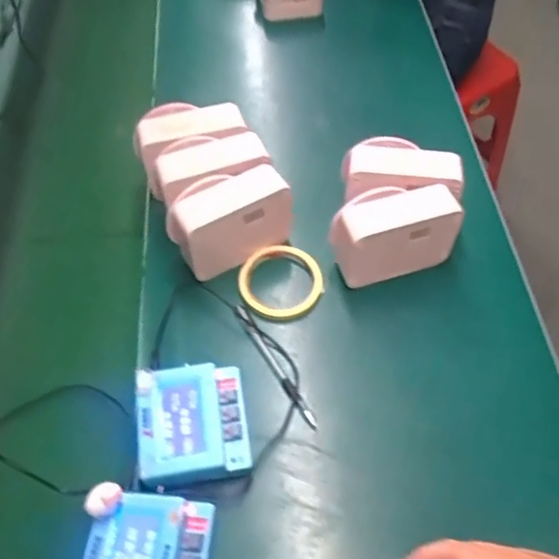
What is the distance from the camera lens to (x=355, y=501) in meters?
0.54

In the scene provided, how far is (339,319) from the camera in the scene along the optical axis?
25.39 inches

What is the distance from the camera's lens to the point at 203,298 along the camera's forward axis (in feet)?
2.05

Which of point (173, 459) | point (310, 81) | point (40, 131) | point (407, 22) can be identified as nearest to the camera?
point (173, 459)

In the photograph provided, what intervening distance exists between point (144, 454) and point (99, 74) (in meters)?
0.53

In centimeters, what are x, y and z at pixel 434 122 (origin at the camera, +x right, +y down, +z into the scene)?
(28.4, -28.8, 104.3)

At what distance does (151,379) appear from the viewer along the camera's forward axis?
544 mm

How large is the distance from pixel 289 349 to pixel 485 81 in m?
0.93

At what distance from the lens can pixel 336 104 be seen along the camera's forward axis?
105.0 centimetres

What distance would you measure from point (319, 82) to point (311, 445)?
699mm

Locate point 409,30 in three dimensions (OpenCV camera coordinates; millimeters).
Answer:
(210, -402, 919)

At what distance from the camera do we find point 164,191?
61.5 cm

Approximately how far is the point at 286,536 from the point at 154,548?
0.392 feet

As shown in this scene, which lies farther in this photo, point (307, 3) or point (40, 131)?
point (307, 3)

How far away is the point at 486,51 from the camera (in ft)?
3.98

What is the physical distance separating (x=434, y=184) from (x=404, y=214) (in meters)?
0.06

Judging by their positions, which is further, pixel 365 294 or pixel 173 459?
pixel 365 294

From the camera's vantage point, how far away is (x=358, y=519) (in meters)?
0.53

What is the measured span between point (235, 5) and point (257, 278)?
58.0 cm

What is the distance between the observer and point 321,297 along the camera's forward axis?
2.131 feet

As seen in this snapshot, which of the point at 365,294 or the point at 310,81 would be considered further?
the point at 310,81

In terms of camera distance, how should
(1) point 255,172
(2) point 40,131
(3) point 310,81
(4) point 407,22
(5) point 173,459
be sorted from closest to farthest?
(5) point 173,459
(1) point 255,172
(2) point 40,131
(4) point 407,22
(3) point 310,81

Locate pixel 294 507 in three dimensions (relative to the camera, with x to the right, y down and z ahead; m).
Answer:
(0.014, 0.211, 0.527)
